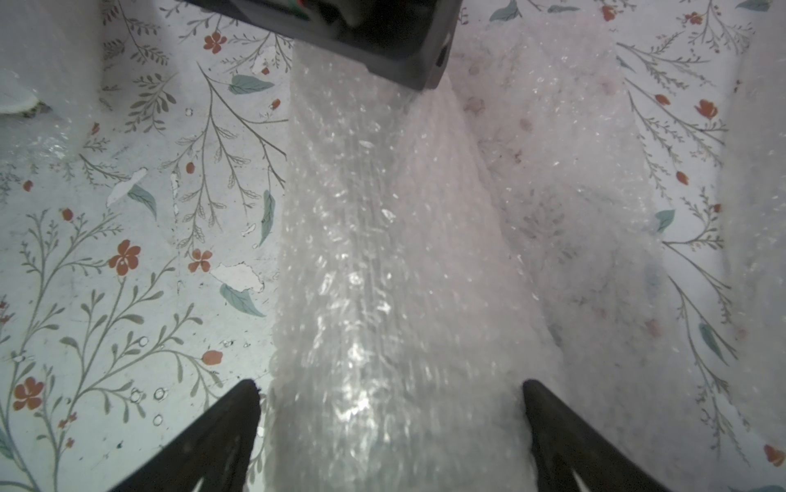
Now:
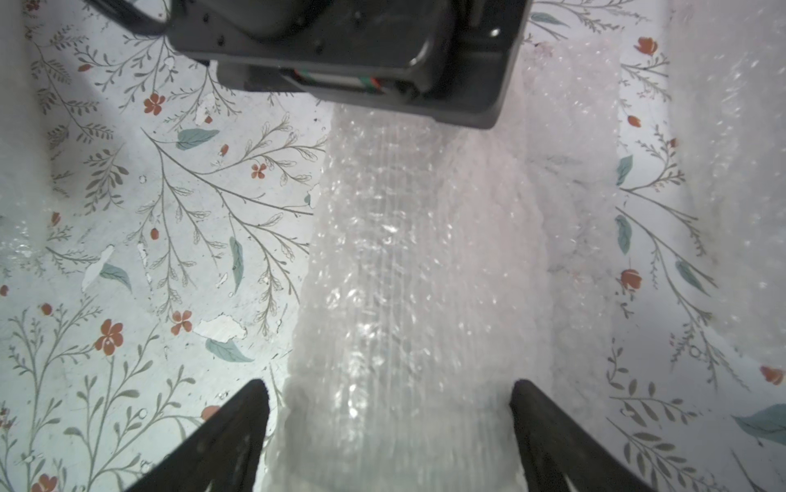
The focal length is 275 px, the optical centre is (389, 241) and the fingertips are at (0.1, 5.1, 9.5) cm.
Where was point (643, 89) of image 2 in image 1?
[696, 150]
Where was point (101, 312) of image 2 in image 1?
[121, 231]
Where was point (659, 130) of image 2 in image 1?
[705, 193]
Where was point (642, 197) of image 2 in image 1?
[678, 253]
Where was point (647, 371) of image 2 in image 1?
[653, 422]
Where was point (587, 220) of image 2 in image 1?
[621, 261]
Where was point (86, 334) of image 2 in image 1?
[102, 249]
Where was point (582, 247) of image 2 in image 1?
[609, 287]
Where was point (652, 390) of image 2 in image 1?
[655, 443]
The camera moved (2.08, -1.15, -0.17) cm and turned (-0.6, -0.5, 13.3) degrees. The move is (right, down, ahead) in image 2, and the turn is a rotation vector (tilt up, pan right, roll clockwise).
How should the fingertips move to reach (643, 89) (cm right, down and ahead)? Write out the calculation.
Match in image 1: (696, 150)
Lens distortion: small
Without the rotation = (696, 150) rotated by (0.6, 0.5, -13.3) degrees = (673, 76)
Disparity in x = 673 - 643 = 30 px
Pixels from centre = 673 - 389 = 284 px
Depth = (focal length * move right - pixels from centre * move ahead) / disparity = (275 * 2.08 - 284 * (-0.17)) / 30 = (572 - (-48.28)) / 30 = 620.28 / 30 = 20.7 cm
Right of the camera ≈ 19.2 cm
Down from the camera ≈ -10.6 cm
Offset = (right, down, depth) - fingertips = (19.2, -10.6, 20.7) - (0.1, 5.1, 9.5) = (19.1, -15.7, 11.2) cm
Would closing now pinch that exact spot? no
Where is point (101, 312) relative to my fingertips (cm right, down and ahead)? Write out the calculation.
Match in image 1: (121, 231)
Lens distortion: small
Without the rotation = (121, 231) rotated by (0.6, 0.5, -13.3) degrees = (130, 289)
Disparity in x = 130 - 101 = 29 px
Pixels from centre = 130 - 389 = -259 px
Depth = (focal length * move right - pixels from centre * move ahead) / disparity = (275 * 2.08 - (-259) * (-0.17)) / 29 = (572 - 44.03) / 29 = 527.97 / 29 = 18.2 cm
Right of the camera ≈ -19.2 cm
Down from the camera ≈ 4.4 cm
Offset = (right, down, depth) - fingertips = (-19.2, 4.4, 18.2) - (0.1, 5.1, 9.5) = (-19.3, -0.7, 8.7) cm
Would closing now pinch that exact spot? no
